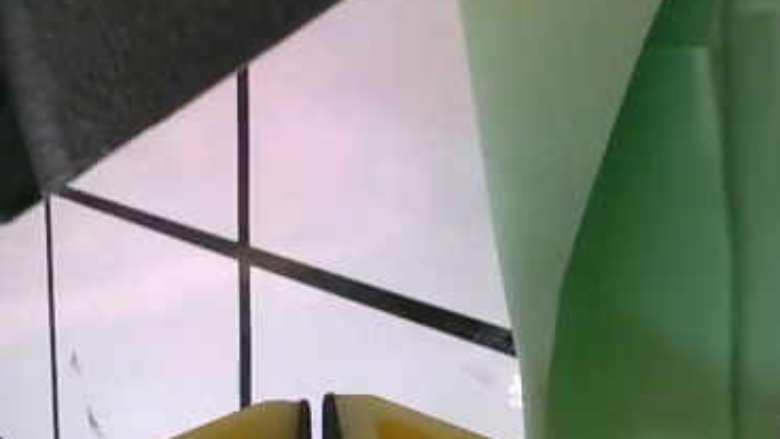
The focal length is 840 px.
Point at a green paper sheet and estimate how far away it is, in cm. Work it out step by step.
Pixel: (643, 418)
Edge pixels: (562, 302), (732, 302)
Apparent size = 732 − 562 = 170 px
True size ≈ 2.2 cm
Depth = focal length × true size ÷ apparent size = 840 × 2.2 ÷ 170 = 10.9 cm
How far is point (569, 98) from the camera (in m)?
0.109
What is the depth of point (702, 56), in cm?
9.6
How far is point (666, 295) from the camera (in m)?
0.102
